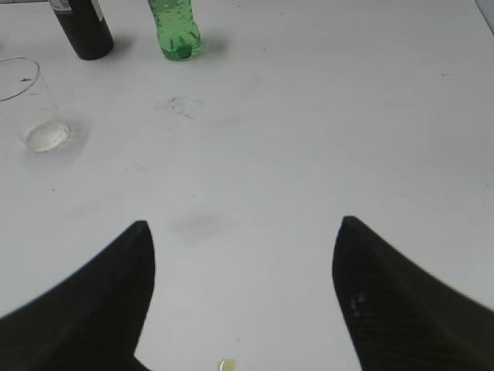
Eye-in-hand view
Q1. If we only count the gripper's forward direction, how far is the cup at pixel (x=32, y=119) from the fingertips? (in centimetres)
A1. About 32 centimetres

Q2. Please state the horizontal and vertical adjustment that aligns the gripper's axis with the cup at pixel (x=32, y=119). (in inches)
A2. 9 inches left; 2 inches down

